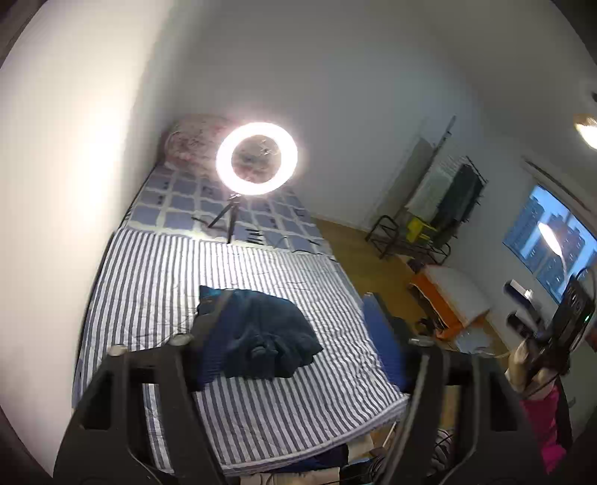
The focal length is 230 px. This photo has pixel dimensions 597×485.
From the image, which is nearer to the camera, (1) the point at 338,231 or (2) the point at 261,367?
(2) the point at 261,367

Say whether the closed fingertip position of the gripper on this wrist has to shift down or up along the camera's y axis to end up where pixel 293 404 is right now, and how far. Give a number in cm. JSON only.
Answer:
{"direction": "down", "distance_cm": 39.8}

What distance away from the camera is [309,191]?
2227 millimetres

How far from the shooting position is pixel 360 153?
2.10 metres

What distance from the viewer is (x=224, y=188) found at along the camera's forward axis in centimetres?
129.0

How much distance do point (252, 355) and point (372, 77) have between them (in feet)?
7.16

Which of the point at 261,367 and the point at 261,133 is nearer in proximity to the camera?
the point at 261,367

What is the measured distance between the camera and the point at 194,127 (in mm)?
1133

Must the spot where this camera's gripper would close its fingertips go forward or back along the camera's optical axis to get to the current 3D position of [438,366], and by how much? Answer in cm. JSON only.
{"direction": "back", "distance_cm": 7.2}

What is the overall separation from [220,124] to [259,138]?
2.284 feet

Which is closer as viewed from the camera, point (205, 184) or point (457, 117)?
point (205, 184)

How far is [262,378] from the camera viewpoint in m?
0.49

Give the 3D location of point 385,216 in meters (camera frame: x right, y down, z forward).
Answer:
(0.960, -0.206, 2.353)

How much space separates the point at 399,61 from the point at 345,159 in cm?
118.9

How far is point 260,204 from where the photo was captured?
1.33 meters

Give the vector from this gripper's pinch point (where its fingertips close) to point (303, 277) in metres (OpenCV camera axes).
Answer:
(0.022, 0.137, 0.800)

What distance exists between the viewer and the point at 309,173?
6.872ft

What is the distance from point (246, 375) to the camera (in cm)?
47.0

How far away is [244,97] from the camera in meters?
1.47

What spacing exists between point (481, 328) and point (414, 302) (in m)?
1.35

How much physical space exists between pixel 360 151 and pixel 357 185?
0.39 m

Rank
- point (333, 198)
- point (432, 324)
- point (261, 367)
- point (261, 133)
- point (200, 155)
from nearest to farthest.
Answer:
point (261, 367), point (261, 133), point (200, 155), point (432, 324), point (333, 198)

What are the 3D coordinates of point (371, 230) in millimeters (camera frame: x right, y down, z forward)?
(919, -59, 2753)

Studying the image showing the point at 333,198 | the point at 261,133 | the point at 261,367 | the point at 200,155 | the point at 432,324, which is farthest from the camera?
the point at 333,198

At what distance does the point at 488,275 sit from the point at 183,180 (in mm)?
3526

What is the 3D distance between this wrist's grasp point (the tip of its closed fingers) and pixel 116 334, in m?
0.57

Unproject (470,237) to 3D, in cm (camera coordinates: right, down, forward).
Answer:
(249.9, 3.0, 259.2)
